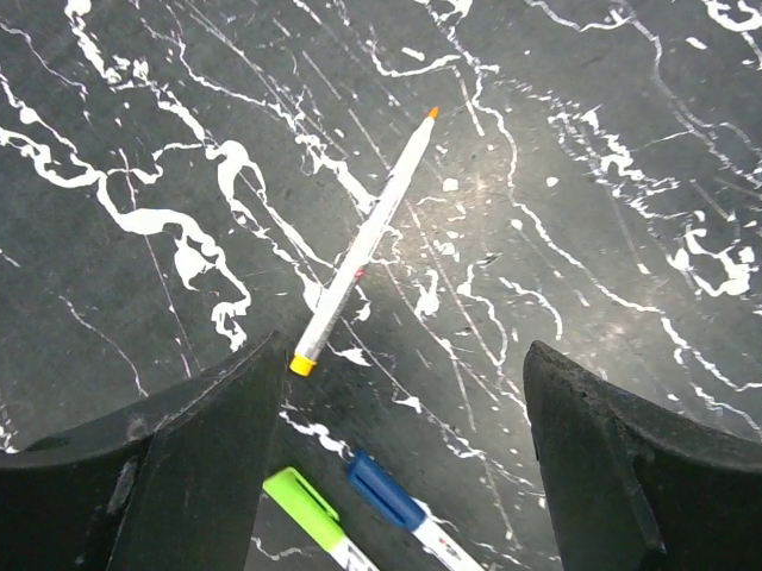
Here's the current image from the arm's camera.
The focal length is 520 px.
Q: From the camera's view, to sweep the green-capped pen at pixel 289,490 away from the gripper, do you sweep to the right?
[A] yes
[B] no
A: B
Q: Which has less clearance from the photo's top edge, the white orange-tipped stick pen at pixel 331,302 or the blue cap at pixel 374,484?
[A] the white orange-tipped stick pen
[B] the blue cap
A: A
